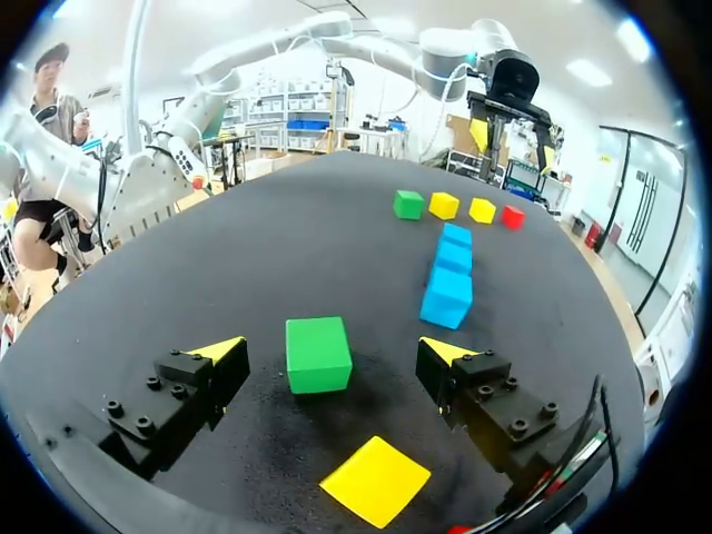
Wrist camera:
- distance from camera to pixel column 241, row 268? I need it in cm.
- 19.2cm
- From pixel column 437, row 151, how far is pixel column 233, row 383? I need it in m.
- 4.291m
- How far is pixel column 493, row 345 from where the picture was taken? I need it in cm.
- 13.9cm
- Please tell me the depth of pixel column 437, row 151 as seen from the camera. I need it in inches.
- 138.6in
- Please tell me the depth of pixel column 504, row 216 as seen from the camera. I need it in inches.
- 13.1in
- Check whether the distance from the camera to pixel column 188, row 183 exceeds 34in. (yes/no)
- no
